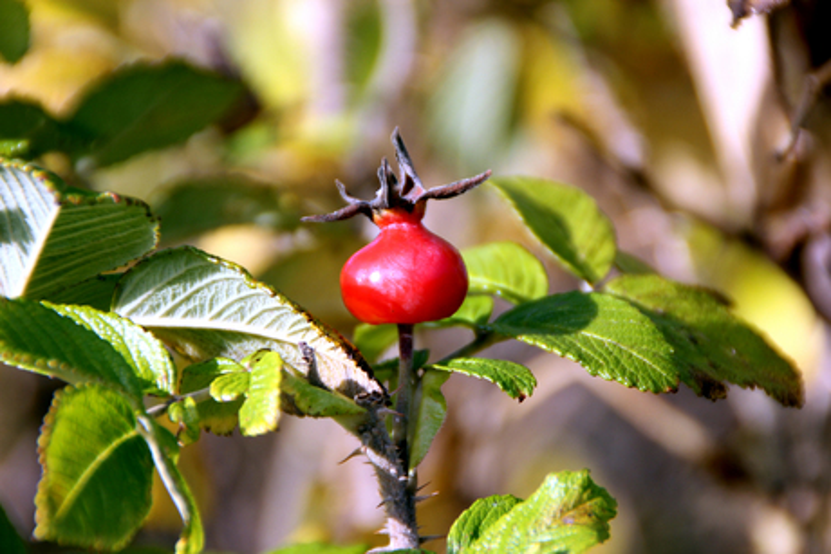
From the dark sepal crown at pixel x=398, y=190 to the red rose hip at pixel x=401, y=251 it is 1.2 cm.
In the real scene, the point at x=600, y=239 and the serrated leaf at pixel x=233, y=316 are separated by 9.9 cm, point to point.
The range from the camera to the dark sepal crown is 15.8 cm.
